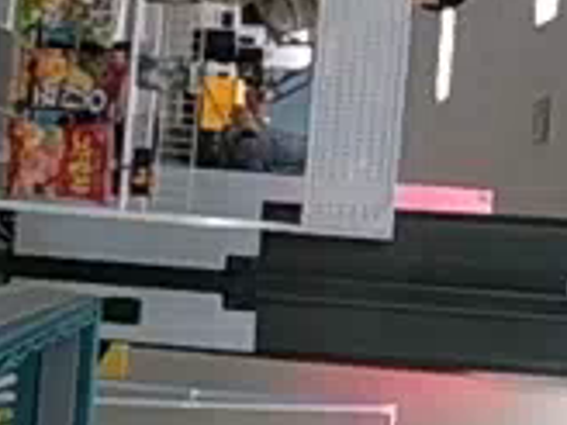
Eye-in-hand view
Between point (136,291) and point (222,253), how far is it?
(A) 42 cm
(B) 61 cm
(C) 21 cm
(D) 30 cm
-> (D)
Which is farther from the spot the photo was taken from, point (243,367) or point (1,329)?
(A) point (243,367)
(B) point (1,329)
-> (A)
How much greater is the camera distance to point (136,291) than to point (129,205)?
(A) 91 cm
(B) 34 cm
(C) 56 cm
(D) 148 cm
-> (A)
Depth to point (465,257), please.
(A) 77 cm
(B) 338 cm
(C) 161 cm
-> (C)
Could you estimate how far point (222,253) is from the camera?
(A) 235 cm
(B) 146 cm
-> (A)
